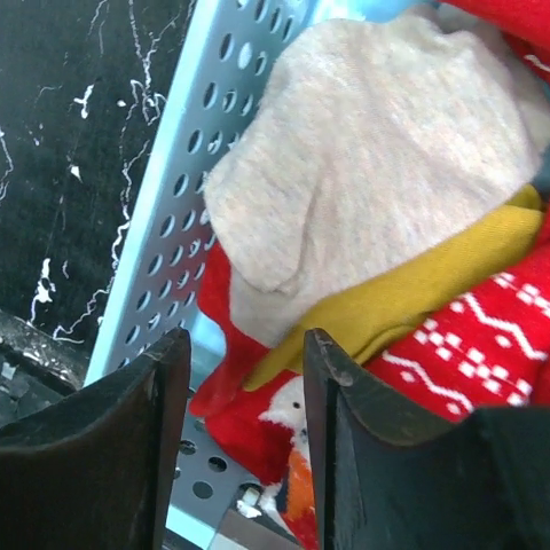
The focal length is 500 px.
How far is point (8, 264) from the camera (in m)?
0.278
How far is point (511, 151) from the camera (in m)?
0.172
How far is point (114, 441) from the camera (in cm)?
7.2
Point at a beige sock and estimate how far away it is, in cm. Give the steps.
Pixel: (385, 149)
Edge pixels: (216, 233), (506, 55)
Size in the image = √((506 - 216)² + (233 - 55)²) = 340 px
Physical size ≈ 11.6 cm
Distance = focal length · physical size / size in the image = 500 · 11.6 / 340 = 17.1 cm
